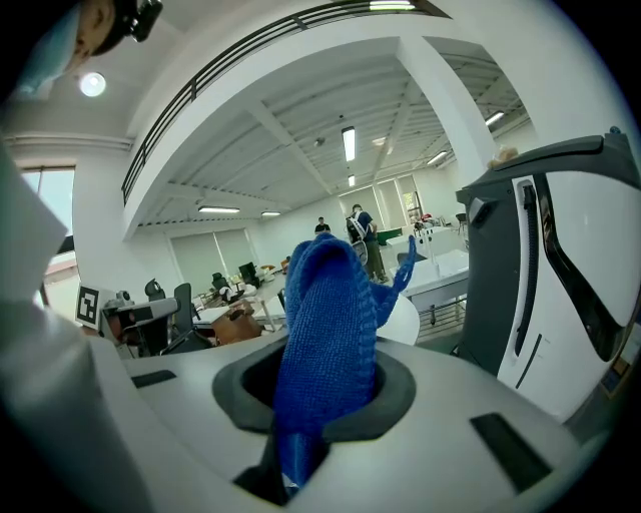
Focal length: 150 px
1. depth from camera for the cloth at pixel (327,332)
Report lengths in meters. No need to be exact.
0.06
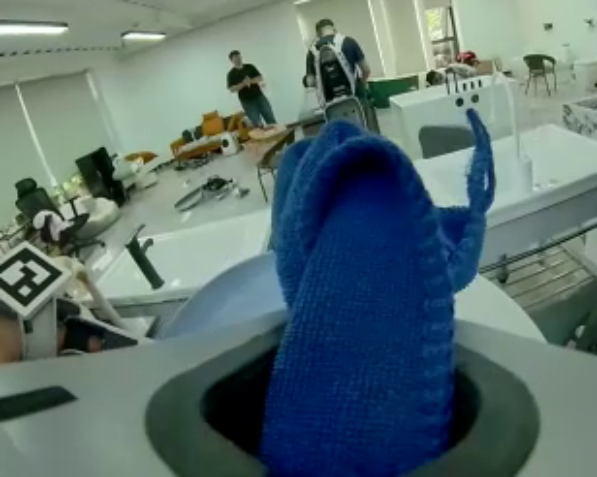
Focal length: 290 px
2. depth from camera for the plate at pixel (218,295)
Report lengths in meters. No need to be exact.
0.34
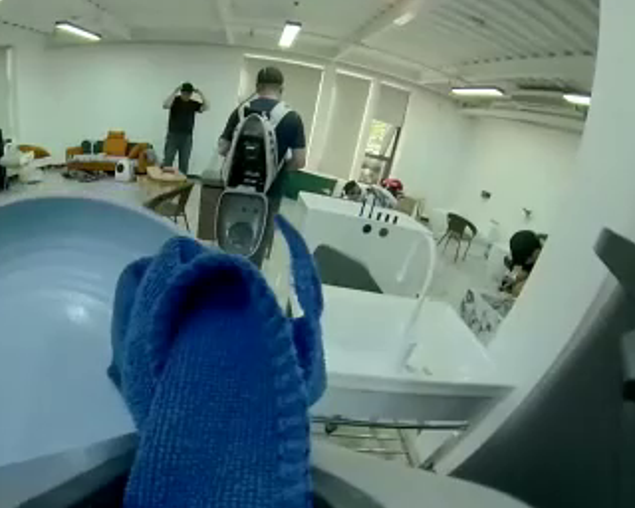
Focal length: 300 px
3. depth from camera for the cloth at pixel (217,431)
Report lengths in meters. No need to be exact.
0.05
